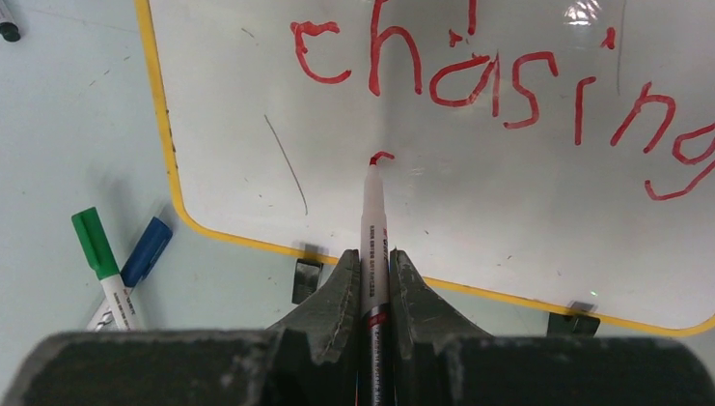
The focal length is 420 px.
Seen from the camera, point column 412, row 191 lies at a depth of 19 centimeters.
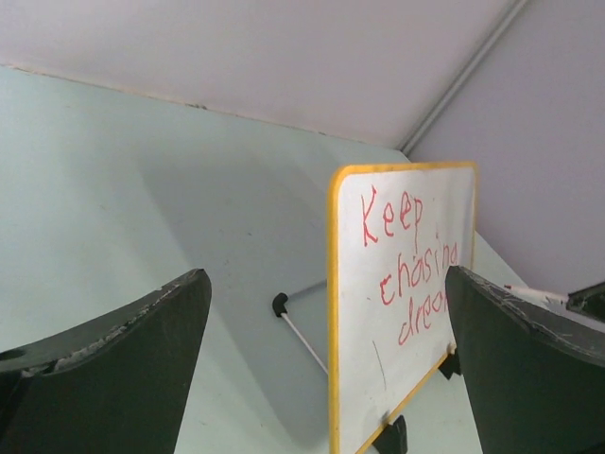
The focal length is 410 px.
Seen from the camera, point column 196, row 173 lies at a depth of 49 centimeters.
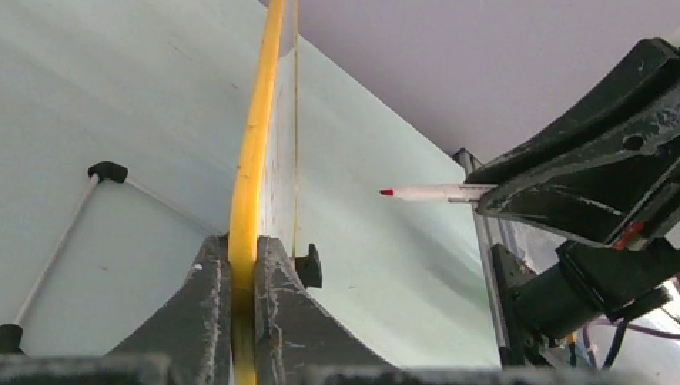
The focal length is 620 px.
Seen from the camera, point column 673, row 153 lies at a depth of 33 centimeters.
